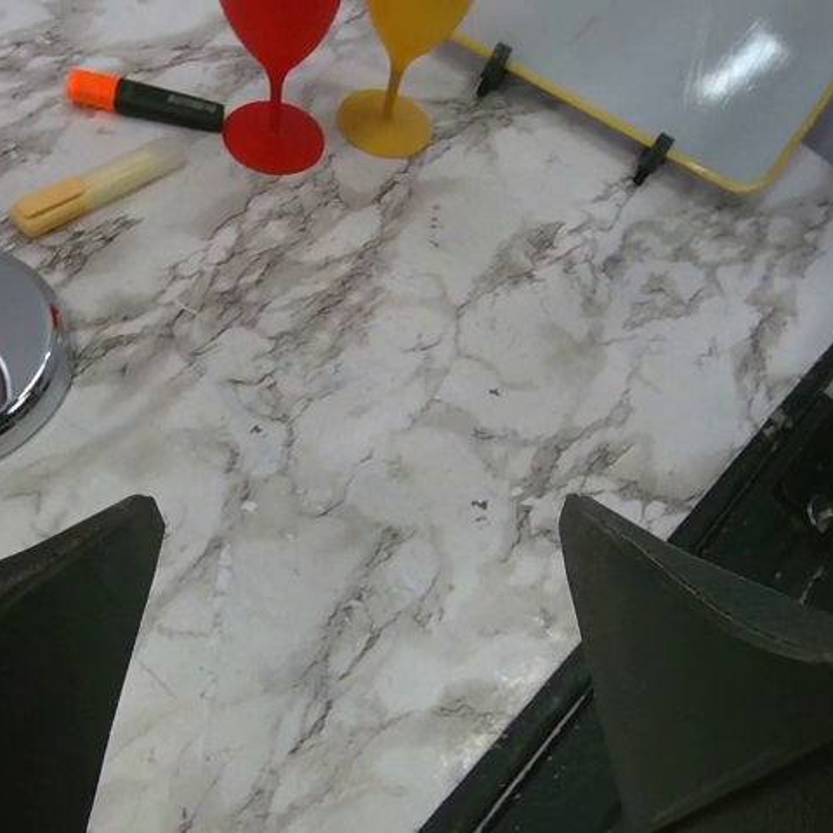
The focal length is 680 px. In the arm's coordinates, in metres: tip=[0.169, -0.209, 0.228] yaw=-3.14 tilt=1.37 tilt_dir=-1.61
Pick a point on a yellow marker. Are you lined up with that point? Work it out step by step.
Yellow marker: pixel (40, 212)
Where the gripper would land if it went straight down: (294, 665)
Gap right in the image ~ -0.174 m
Gap up in the image ~ 0.256 m
Image right, in the arm's axes = (cos(yaw), sin(yaw)) = (cos(-3.14), sin(-3.14)) = (-1.000, -0.002)
Image up, in the arm's axes = (-sin(yaw), cos(yaw)) = (0.002, -1.000)
Move = gap right * image right + gap up * image up = -0.174 * (-1.000, -0.002) + 0.256 * (0.002, -1.000) = (0.175, -0.256) m
New position = tip + move = (0.169, -0.209) + (0.175, -0.256) = (0.344, -0.465) m
Distance to move = sqrt(0.175**2 + (-0.256)**2) = 0.310 m
Lined up (within 0.02 m)? 0.310 >= 0.02, so no
